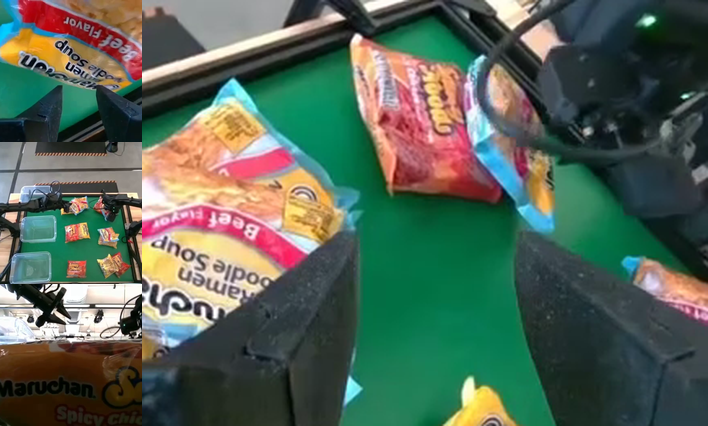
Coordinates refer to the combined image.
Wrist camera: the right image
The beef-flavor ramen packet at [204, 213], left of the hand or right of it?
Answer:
Left.
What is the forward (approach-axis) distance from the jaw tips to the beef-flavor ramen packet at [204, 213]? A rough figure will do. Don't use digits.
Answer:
Fourteen centimetres.
